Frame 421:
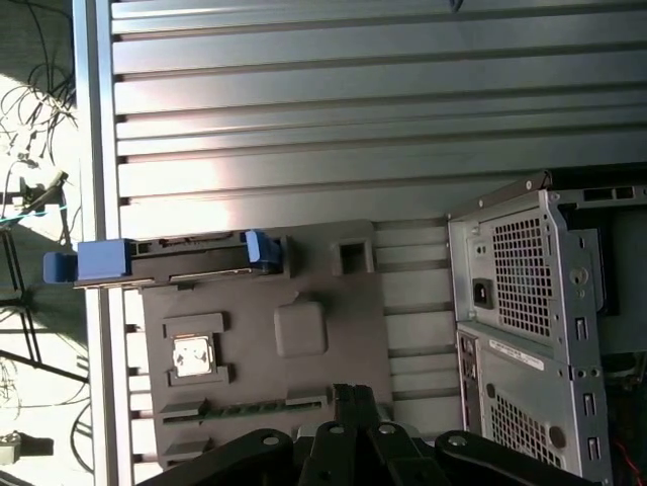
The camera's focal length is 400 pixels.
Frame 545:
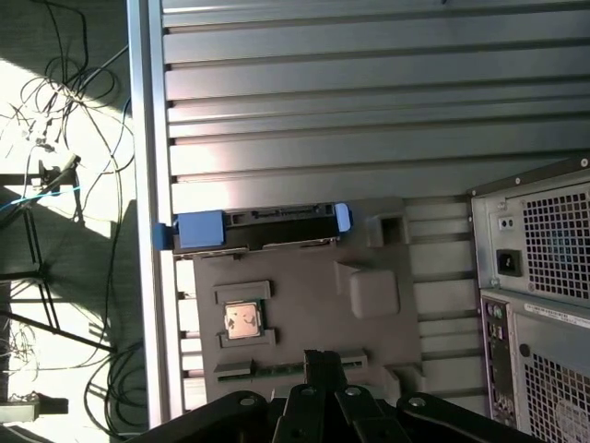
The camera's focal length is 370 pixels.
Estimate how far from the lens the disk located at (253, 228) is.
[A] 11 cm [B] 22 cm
B
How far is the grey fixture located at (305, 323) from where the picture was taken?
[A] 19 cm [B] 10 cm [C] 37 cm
C
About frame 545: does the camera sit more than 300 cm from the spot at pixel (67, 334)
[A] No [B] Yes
A
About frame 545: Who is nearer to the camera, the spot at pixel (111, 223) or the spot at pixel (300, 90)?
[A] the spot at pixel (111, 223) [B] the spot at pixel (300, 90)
B
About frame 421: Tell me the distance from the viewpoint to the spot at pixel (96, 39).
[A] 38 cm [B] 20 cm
A
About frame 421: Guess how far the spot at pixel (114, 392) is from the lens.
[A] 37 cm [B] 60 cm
A
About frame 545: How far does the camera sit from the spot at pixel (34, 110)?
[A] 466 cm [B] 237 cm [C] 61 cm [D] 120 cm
D
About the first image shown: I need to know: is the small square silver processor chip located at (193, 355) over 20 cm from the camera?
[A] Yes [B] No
A
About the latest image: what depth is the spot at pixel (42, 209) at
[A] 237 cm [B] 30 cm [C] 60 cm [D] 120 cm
D
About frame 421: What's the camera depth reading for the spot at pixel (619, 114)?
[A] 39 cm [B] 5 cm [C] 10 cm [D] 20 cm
A
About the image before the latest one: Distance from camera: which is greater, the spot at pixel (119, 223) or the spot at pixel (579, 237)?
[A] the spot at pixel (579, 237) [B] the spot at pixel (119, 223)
B
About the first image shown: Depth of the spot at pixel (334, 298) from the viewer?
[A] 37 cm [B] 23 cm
A
